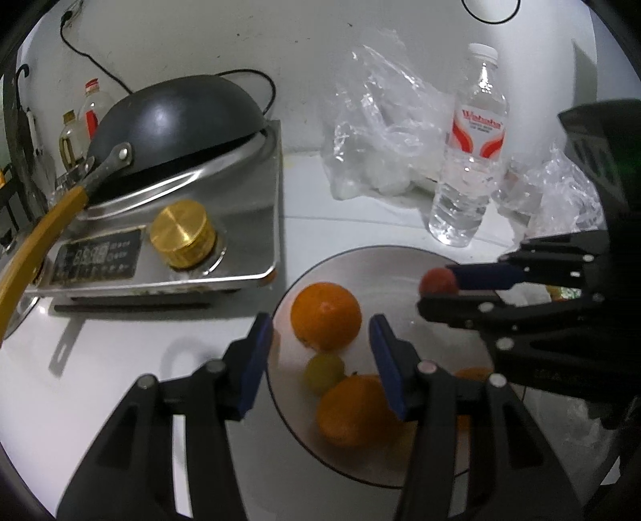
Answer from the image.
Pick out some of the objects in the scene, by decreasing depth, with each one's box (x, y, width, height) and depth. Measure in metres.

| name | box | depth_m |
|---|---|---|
| clear plastic bag | [322, 29, 131, 171] | 0.252 |
| white plate | [267, 246, 226, 242] | 0.198 |
| clear plastic water bottle | [429, 43, 79, 204] | 0.193 |
| silver induction cooker | [26, 121, 256, 183] | 0.138 |
| orange fruit | [290, 282, 72, 69] | 0.136 |
| green grape | [303, 353, 42, 43] | 0.126 |
| orange fruit | [316, 375, 87, 73] | 0.091 |

